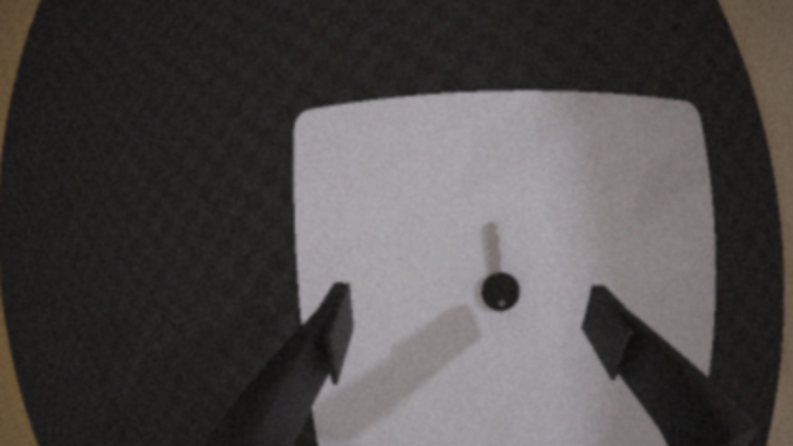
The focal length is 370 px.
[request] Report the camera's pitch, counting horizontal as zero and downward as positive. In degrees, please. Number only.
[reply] 80
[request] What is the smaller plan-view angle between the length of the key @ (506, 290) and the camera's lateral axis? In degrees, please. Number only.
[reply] 74
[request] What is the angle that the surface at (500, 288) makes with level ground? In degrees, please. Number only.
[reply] 0
